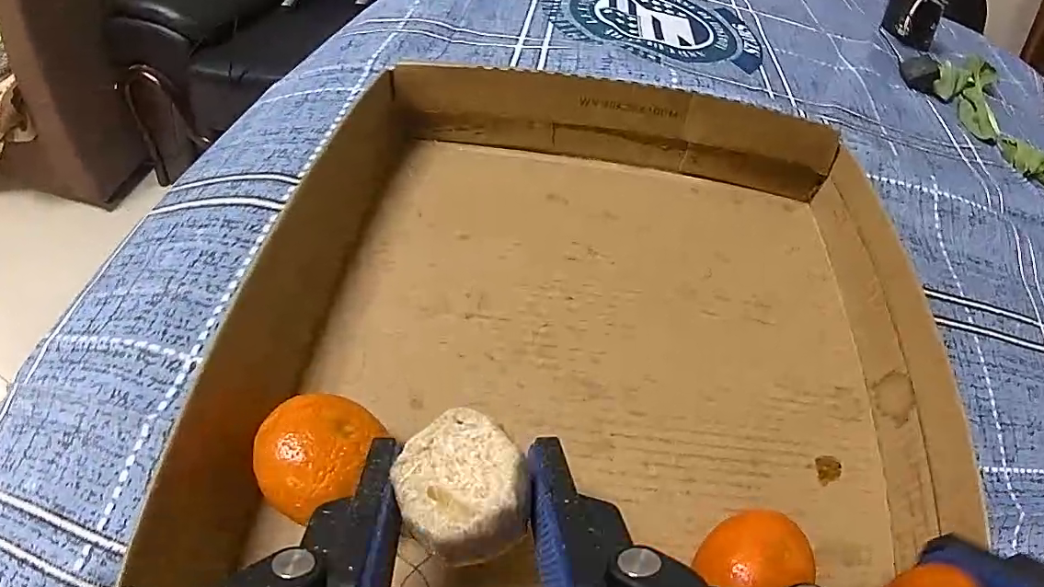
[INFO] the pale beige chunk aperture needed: 0.024 m
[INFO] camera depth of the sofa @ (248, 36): 1.058 m
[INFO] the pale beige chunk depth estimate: 0.096 m
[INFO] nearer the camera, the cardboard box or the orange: The orange
